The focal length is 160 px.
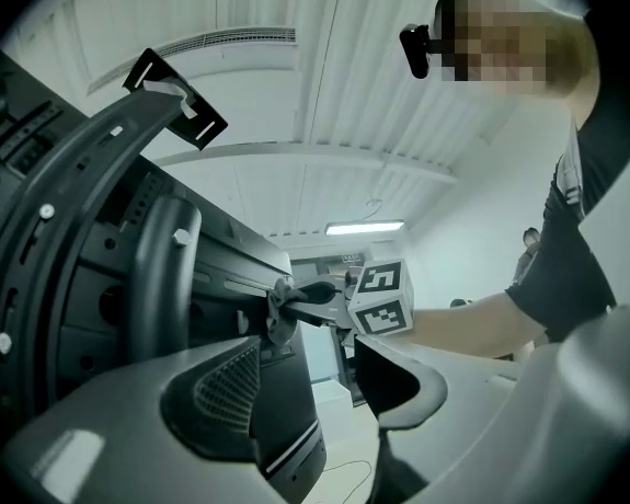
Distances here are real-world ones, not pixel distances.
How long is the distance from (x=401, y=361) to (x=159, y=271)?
0.502 feet

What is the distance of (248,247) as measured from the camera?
0.41 m

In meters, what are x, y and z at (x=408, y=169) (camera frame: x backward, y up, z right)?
(-1.669, 0.952, 1.070)

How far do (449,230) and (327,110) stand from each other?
2.44 metres

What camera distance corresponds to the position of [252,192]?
1833 millimetres

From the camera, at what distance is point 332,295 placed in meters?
0.25

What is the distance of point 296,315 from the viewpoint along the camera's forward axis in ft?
0.80

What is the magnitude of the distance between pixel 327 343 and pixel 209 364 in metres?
2.86

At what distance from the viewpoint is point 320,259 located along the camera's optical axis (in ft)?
10.47

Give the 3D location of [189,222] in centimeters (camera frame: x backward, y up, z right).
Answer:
(-11.4, 2.5, -10.2)

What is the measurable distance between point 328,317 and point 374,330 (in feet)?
0.21

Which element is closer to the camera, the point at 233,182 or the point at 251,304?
the point at 251,304

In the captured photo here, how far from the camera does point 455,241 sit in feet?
7.02

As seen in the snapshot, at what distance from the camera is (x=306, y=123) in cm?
125.8

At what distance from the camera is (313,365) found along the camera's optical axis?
231.9 cm

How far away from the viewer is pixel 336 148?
4.894ft

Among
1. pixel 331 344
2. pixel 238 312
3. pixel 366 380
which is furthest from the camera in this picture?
pixel 331 344

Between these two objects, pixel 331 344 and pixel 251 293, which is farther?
pixel 331 344

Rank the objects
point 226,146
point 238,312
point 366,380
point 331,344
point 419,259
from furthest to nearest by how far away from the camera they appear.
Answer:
1. point 419,259
2. point 331,344
3. point 226,146
4. point 238,312
5. point 366,380

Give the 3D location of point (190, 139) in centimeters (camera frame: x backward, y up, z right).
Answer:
(-30.5, 28.3, -30.5)

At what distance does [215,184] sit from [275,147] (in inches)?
31.68

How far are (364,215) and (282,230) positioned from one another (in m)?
1.38

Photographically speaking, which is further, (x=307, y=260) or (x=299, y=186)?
(x=307, y=260)
